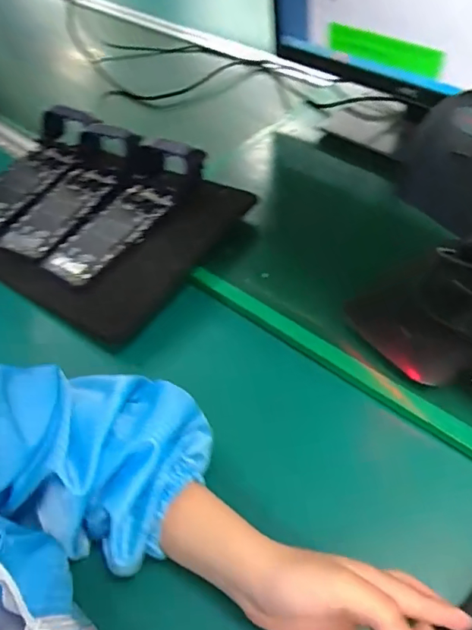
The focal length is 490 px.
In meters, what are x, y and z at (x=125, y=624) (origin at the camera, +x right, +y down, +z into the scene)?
(-0.079, 0.221, 0.350)

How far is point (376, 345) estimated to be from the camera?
1.527ft

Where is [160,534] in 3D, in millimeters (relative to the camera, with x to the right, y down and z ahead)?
(-51, 147, 329)

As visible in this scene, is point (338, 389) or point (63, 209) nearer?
point (338, 389)

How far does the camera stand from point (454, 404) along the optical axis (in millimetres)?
427

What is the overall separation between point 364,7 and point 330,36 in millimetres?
57

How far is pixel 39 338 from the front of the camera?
1.630ft

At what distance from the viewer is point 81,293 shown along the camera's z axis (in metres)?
0.506

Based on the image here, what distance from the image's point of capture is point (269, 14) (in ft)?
3.694

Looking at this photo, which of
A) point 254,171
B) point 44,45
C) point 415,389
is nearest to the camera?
point 415,389

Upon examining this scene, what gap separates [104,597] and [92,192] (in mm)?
445

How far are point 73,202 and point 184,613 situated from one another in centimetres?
46.5

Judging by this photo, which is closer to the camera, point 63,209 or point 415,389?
point 415,389

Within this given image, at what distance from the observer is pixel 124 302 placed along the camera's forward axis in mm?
504

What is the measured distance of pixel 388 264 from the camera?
507 millimetres

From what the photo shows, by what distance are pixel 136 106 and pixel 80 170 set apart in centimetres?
23.5

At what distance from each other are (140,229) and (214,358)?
0.169 meters

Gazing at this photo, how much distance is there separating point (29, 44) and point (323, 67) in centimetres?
68.9

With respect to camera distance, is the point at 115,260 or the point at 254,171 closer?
the point at 115,260

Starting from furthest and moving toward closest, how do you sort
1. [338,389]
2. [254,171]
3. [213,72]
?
[213,72], [254,171], [338,389]

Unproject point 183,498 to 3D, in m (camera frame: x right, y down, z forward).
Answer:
(-0.036, 0.125, 0.334)

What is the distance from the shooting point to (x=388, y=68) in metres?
0.599

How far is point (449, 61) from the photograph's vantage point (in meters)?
0.555
